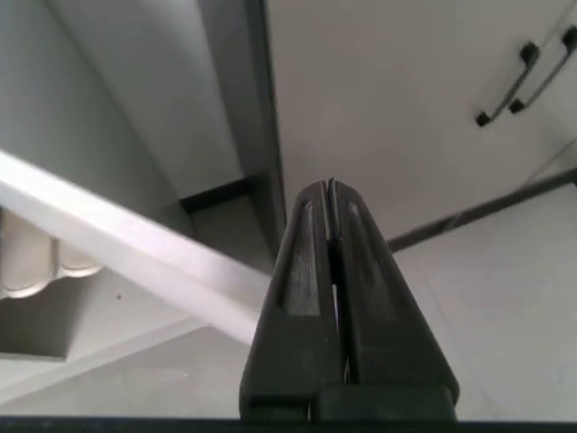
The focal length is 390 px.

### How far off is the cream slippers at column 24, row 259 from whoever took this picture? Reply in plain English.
Roughly 22.8 inches from the viewpoint.

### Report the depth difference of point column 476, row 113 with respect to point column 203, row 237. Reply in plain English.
Approximately -22.5 inches.

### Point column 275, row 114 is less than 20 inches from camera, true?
Yep

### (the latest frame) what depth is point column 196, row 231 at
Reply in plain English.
That's 41.3 inches.

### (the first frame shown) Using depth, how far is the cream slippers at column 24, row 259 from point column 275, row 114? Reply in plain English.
Approximately 18.5 inches.

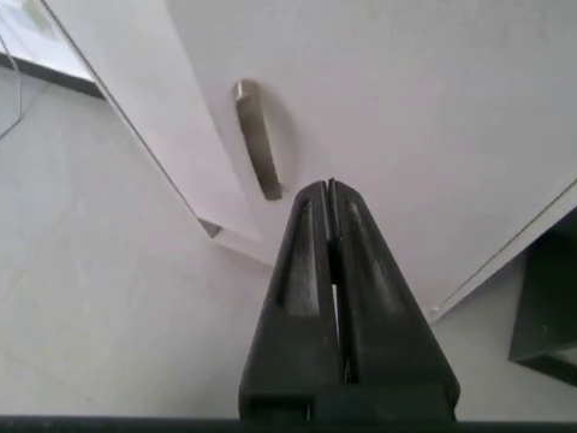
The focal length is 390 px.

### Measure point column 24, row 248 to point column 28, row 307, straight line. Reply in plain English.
I get 6.2 inches.

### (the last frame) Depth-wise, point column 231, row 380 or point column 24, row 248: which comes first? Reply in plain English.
It looks like point column 231, row 380 is nearer.

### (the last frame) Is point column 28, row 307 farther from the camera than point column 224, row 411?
Yep

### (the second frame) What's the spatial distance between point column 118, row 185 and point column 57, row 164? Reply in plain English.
Close to 8.6 inches.

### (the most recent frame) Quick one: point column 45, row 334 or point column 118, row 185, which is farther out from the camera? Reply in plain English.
That's point column 118, row 185.

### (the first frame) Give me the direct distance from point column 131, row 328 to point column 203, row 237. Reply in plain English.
The distance is about 11.8 inches.

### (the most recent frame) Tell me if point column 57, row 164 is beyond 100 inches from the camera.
Nope

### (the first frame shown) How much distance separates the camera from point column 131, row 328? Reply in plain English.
Somewhere near 33.0 inches.

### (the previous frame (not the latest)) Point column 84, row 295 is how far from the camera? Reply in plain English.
Approximately 33.5 inches.

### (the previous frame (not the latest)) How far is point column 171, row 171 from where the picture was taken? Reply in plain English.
34.8 inches.

